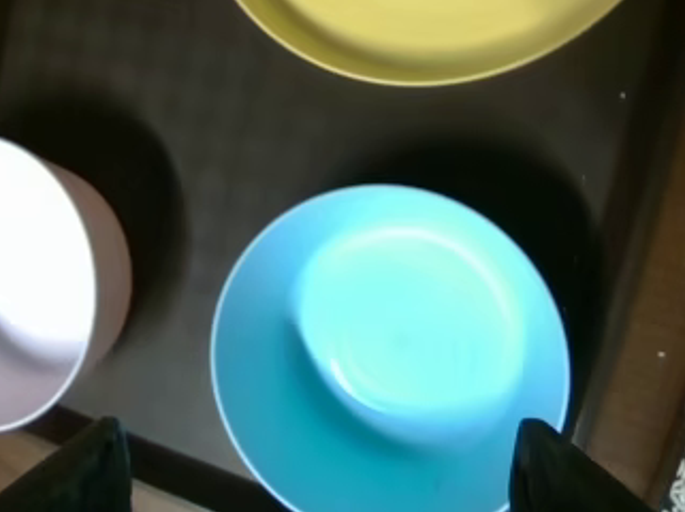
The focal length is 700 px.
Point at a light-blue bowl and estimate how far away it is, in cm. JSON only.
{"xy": [391, 350], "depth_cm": 26.7}
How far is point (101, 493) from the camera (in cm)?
8.9
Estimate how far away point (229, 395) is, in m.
0.244
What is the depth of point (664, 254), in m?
0.245
